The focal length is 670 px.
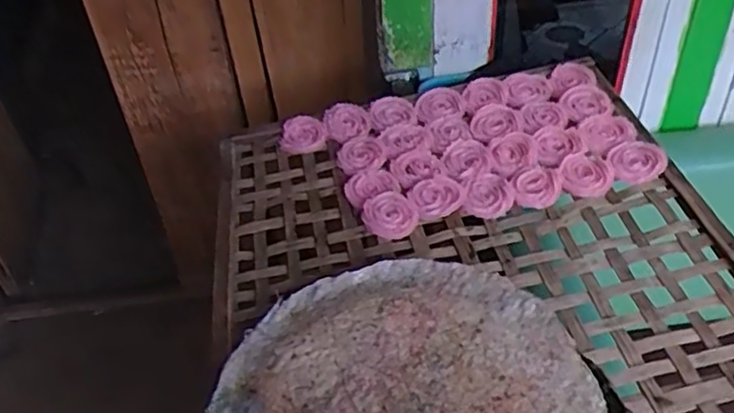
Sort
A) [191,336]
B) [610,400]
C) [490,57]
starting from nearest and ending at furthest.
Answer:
[610,400], [490,57], [191,336]

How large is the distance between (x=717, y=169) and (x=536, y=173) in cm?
54.8

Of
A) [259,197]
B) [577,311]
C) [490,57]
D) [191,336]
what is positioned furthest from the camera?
[191,336]

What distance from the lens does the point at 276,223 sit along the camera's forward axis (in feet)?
3.159

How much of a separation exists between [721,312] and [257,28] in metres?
1.063

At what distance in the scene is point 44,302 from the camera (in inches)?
80.44

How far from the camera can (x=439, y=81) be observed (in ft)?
4.036

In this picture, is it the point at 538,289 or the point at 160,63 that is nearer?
the point at 538,289

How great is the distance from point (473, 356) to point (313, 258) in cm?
27.6

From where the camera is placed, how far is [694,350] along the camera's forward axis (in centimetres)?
70.2

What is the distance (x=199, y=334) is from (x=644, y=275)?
1.504 metres

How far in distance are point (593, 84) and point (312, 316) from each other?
0.605 meters

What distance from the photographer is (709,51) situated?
1240mm

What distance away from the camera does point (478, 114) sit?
1.069 m

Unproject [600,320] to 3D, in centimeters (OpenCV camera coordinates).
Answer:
(25.9, 12.6, 74.8)

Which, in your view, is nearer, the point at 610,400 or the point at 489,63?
the point at 610,400

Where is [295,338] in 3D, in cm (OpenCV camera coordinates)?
(-8.0, 14.8, 75.5)

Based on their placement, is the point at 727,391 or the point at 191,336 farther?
the point at 191,336

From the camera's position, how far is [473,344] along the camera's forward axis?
2.378 ft

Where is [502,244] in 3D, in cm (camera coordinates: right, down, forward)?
(17.4, 4.9, 86.7)

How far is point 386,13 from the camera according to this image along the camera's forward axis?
116.7cm

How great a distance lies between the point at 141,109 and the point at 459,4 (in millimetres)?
854

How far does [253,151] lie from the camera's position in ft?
3.636
